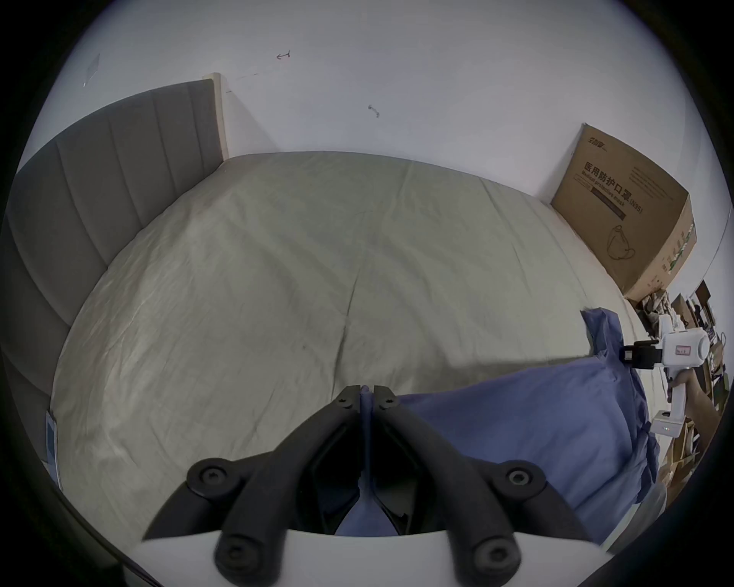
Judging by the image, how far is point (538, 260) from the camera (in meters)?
0.374

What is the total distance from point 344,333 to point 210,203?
44.8 centimetres

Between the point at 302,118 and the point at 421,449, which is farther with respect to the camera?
the point at 302,118

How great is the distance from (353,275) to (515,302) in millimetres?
247

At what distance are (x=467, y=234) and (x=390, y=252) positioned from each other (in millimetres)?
183

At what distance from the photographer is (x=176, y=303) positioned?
21.4 centimetres

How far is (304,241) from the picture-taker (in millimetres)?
311

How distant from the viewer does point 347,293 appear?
0.845 ft

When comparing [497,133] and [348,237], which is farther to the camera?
[497,133]

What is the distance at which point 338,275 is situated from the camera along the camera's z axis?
27.4 cm

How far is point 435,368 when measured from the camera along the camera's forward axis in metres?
0.208

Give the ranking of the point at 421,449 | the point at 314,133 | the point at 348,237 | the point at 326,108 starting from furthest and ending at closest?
the point at 314,133 > the point at 326,108 > the point at 348,237 > the point at 421,449

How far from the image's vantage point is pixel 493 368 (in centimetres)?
21.2

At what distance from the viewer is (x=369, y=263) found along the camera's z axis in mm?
294

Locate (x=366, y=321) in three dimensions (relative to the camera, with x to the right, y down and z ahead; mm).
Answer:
(-1, 29, 235)

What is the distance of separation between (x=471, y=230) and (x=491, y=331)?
24.3 centimetres

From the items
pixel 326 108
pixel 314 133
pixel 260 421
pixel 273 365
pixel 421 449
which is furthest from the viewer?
pixel 314 133

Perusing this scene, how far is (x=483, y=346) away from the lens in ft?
0.752

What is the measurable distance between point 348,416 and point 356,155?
0.783m

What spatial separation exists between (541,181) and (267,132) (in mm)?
1200

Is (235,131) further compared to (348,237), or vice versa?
(235,131)

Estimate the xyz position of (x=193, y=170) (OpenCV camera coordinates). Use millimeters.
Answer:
(-560, -399, 470)

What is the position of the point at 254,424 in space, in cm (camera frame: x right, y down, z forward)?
(-10.0, 11.5, 15.2)
